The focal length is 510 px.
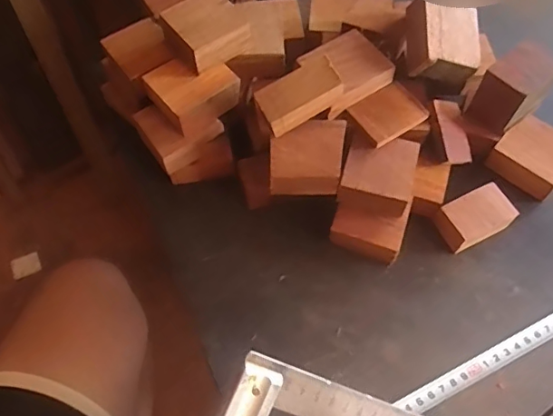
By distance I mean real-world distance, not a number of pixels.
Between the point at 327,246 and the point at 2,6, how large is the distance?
3.345 ft

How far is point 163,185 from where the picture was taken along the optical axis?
1429 millimetres

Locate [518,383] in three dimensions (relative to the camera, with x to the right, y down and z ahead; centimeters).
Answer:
(18.2, 13.2, 38.3)

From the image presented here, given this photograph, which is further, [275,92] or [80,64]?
[80,64]

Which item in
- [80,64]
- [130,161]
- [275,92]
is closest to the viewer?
[275,92]

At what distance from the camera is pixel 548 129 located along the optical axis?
1.509 feet

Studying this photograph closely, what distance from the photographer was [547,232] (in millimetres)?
441

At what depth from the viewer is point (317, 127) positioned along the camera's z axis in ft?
1.350

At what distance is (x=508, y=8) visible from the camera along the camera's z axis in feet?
1.797

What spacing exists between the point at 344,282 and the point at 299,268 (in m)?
0.039

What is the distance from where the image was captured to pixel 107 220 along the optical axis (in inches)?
56.52

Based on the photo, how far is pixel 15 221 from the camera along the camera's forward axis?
4.724 ft

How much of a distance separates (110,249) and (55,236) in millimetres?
167

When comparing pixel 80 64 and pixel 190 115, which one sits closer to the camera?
pixel 190 115

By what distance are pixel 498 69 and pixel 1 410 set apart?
0.581m

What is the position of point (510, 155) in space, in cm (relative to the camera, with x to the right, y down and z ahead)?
(20.8, -4.6, 45.2)

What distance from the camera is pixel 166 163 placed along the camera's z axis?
1.396ft

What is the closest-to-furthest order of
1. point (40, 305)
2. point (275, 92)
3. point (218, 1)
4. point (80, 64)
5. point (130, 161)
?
point (275, 92) → point (218, 1) → point (40, 305) → point (80, 64) → point (130, 161)

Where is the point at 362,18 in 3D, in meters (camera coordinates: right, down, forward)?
(0.076, -0.168, 0.452)

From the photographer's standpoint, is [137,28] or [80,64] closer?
[137,28]

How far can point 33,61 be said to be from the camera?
124.6 centimetres

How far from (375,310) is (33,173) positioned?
4.301 feet

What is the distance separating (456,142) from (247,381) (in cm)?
28.0
